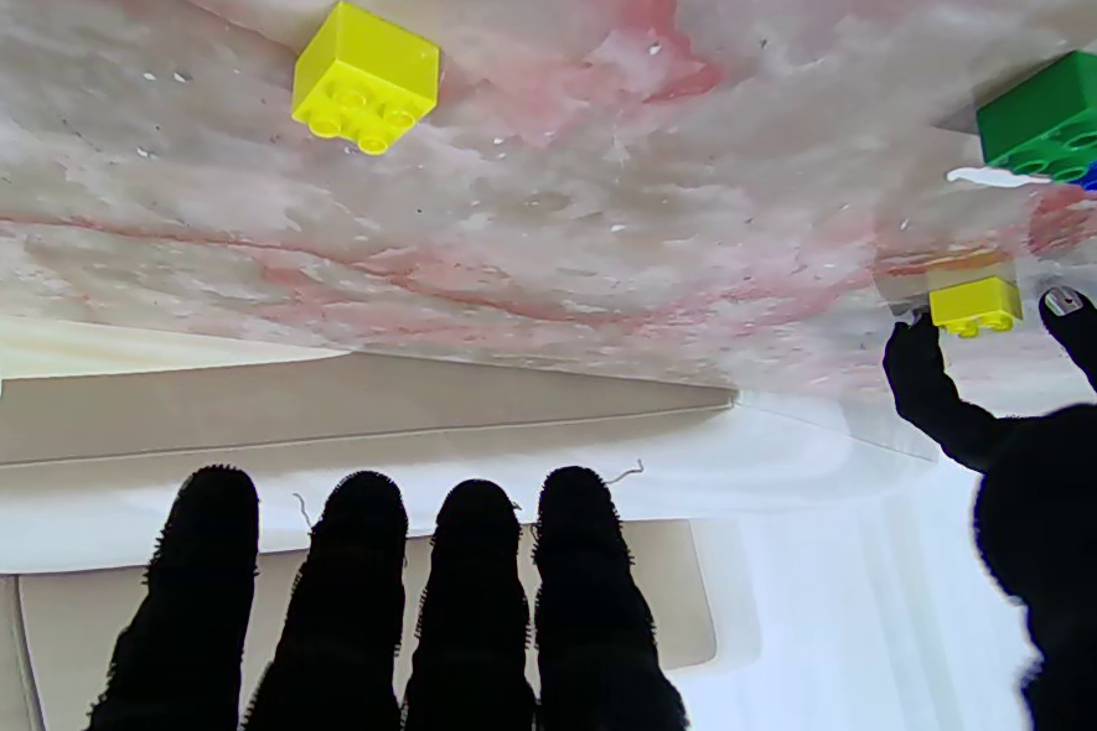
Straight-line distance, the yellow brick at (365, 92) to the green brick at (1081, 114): 20.4cm.
